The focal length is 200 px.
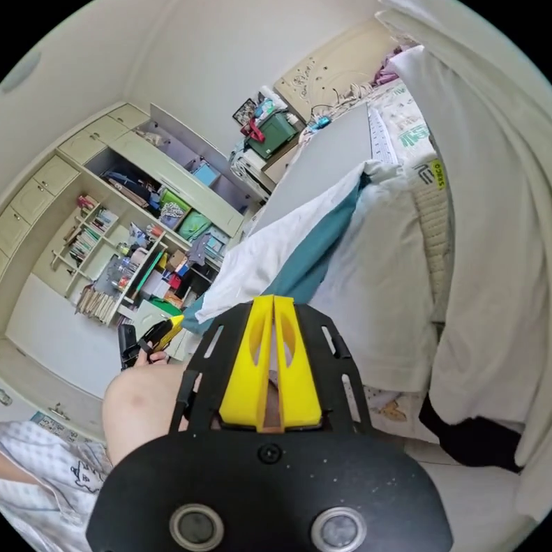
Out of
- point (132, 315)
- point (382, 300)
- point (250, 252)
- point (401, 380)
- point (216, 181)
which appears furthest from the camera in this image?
point (216, 181)

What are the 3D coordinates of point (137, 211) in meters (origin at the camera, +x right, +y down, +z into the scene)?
(-1.478, -0.733, 1.772)

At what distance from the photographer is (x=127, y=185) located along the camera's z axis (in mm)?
1678

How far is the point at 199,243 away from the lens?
1671 millimetres

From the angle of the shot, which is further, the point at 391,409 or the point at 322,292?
the point at 322,292

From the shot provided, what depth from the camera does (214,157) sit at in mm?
2323

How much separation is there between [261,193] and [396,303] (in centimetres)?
218.2

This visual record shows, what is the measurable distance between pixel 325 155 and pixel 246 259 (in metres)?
0.490

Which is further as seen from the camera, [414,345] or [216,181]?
[216,181]

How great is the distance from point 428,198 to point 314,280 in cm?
19.6

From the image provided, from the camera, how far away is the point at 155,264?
2010 mm

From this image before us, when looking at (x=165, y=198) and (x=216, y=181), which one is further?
(x=216, y=181)

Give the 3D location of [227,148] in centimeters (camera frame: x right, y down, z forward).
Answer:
(-59.8, -162.9, 219.7)

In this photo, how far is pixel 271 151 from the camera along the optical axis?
71.70 inches

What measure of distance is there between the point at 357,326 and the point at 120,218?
2.736 meters

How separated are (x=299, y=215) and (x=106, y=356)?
2548 mm

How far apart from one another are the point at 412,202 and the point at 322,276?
165 mm

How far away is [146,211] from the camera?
1841mm

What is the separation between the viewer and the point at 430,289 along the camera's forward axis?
15.1 centimetres

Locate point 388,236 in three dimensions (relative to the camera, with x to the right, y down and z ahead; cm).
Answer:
(13.7, -5.1, 22.0)

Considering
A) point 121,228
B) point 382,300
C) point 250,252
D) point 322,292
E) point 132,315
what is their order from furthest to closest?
point 121,228, point 132,315, point 250,252, point 322,292, point 382,300

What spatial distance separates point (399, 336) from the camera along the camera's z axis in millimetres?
147

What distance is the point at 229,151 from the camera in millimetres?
2233
